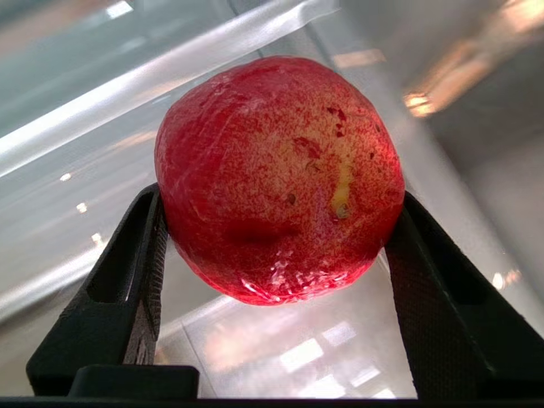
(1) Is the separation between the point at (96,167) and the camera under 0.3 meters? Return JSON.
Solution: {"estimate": true}
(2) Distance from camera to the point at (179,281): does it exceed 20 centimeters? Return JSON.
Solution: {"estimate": true}
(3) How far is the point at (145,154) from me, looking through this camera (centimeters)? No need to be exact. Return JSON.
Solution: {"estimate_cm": 24}
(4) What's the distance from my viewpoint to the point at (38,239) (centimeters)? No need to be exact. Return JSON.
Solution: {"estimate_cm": 23}
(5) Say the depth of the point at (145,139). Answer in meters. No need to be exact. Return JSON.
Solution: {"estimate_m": 0.24}
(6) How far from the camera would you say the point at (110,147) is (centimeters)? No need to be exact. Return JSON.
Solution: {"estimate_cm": 24}
